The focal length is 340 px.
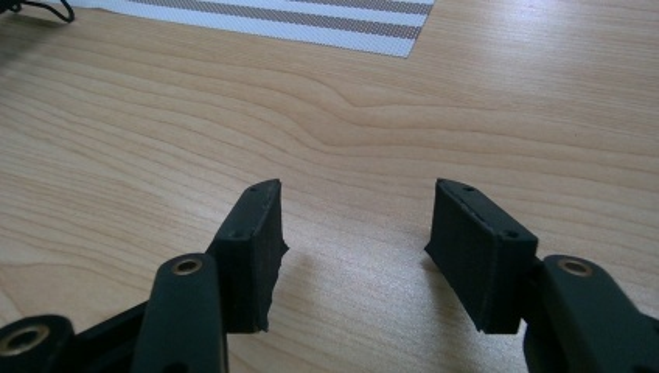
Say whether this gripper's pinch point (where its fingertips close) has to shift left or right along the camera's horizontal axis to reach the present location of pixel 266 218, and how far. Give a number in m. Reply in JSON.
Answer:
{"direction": "left", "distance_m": 0.024}

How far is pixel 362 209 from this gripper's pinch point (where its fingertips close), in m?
0.016

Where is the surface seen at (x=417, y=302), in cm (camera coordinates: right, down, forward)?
(2.8, 3.7, 10.8)

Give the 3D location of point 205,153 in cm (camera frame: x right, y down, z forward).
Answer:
(-5.6, -1.5, 15.2)

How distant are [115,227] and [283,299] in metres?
0.079

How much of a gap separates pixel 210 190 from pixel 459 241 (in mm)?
101

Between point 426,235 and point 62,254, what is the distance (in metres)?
0.142

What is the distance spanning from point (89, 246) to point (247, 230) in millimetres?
101

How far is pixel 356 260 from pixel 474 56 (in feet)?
0.383

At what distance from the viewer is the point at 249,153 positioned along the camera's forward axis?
14.9cm

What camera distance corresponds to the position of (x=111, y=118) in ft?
0.572

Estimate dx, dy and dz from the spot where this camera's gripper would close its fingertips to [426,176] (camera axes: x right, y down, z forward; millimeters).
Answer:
(29, -10, 20)

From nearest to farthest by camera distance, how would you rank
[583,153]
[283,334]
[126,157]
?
[283,334]
[583,153]
[126,157]

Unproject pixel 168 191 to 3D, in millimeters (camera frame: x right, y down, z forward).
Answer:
(-68, 3, 144)

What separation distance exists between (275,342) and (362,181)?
66mm

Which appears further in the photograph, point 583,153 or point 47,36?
point 47,36

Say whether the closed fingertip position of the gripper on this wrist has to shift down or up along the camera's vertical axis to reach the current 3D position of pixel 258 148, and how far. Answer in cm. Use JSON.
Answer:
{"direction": "up", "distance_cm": 2.3}

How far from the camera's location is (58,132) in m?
0.174

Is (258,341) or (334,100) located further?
(334,100)

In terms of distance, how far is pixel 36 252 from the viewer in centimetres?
13.6

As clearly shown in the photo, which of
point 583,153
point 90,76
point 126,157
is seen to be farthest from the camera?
point 90,76

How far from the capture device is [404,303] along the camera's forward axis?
10.9 cm

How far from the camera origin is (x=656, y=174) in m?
0.121

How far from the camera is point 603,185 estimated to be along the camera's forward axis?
0.121 meters

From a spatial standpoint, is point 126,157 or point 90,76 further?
point 90,76

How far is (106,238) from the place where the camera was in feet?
0.445

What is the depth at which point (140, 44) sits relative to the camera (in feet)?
0.684
